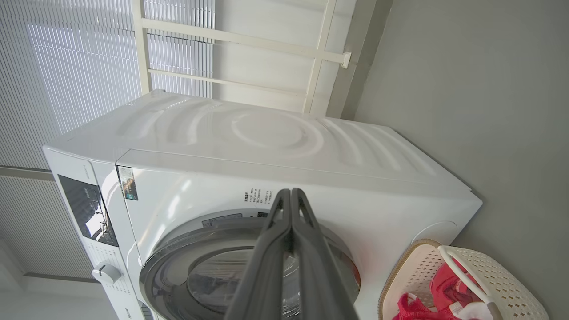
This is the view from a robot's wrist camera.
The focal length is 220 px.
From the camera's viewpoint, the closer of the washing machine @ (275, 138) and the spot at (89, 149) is the spot at (89, 149).
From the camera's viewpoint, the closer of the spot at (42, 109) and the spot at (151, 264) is the spot at (151, 264).
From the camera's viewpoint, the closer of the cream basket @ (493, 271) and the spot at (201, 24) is the cream basket @ (493, 271).
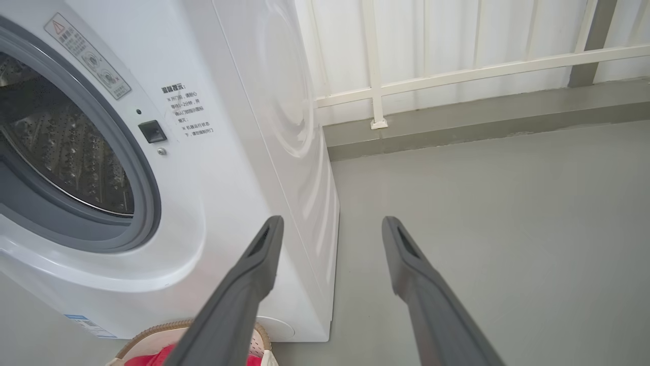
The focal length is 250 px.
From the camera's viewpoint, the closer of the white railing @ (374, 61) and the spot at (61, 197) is the spot at (61, 197).
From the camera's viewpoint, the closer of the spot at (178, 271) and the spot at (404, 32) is the spot at (178, 271).
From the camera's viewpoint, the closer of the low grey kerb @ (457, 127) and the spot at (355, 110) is the low grey kerb @ (457, 127).
